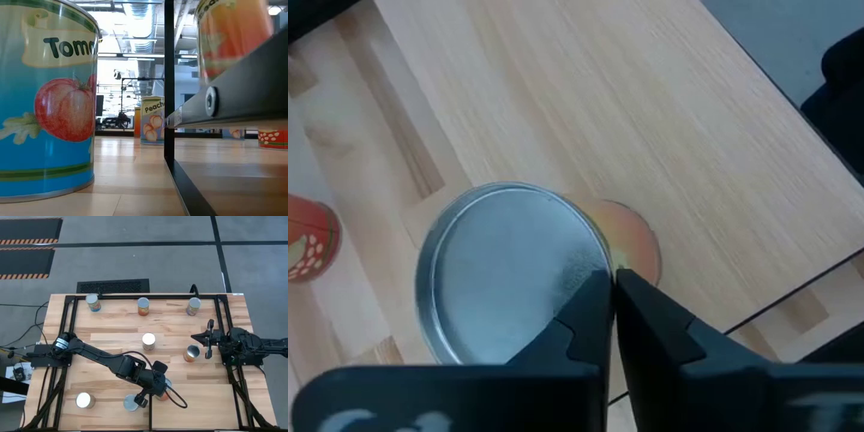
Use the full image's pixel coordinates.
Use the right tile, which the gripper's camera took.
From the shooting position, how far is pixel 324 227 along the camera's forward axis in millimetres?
294

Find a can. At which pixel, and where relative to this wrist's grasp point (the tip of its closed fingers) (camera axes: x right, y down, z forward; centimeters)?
[510,286], offset (-3.1, 0.3, 1.6)

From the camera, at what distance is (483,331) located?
0.13 metres

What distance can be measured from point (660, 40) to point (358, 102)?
258 mm

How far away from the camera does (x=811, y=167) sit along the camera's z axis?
223 millimetres

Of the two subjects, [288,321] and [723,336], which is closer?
[723,336]

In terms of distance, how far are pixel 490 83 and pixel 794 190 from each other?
0.20 metres

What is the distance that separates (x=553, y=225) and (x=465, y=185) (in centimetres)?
19.7

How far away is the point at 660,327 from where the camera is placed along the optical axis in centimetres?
7.1

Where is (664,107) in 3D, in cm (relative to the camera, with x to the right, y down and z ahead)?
(5.5, -6.8, 24.4)

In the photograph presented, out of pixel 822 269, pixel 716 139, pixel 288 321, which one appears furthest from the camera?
pixel 288 321

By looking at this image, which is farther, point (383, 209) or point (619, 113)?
point (383, 209)

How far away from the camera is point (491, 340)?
0.410 ft

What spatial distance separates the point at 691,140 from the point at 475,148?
0.14 meters

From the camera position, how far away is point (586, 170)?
0.793 ft

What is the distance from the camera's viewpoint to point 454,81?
273 mm

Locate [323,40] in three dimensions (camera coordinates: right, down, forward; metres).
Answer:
(-0.235, -0.163, 0.359)

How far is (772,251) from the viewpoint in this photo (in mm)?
215
